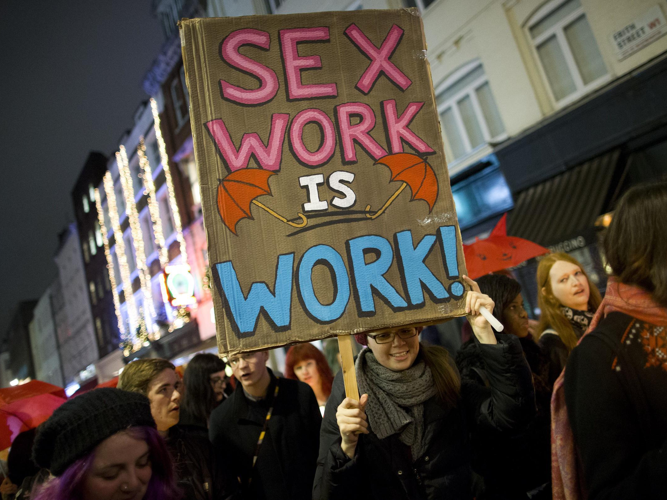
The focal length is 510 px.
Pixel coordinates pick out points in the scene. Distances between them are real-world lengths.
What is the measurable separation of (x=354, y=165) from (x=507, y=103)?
29.3 feet

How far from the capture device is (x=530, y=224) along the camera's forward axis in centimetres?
963

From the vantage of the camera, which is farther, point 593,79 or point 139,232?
point 139,232

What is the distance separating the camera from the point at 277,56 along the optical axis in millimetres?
2769

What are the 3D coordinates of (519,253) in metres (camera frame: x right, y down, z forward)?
(1.96, 0.04, 5.32)

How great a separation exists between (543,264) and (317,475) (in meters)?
2.68

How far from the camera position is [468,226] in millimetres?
11953

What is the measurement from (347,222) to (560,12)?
9.27 m

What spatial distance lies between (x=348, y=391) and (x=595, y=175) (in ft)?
27.0

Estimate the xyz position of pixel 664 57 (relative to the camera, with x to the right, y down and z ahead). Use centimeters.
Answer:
(524, -304, 792)

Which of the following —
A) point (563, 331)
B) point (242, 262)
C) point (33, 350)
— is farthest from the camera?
point (33, 350)

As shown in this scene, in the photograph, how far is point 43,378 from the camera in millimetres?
47987

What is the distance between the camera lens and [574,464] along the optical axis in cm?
167

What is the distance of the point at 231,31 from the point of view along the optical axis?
2737 mm

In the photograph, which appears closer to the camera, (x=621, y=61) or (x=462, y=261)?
(x=462, y=261)

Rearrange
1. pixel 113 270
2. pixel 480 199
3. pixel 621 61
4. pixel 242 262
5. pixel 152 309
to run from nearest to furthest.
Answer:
1. pixel 242 262
2. pixel 621 61
3. pixel 480 199
4. pixel 152 309
5. pixel 113 270

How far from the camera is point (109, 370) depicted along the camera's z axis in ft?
107

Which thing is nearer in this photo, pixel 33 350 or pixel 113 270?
pixel 113 270

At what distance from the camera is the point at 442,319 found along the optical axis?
246 cm

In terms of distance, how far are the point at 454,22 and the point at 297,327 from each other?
1086cm

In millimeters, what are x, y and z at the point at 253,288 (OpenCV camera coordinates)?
(-382, 182, 2465)

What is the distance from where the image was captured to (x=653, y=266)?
5.17 ft

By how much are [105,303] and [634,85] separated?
31335 mm
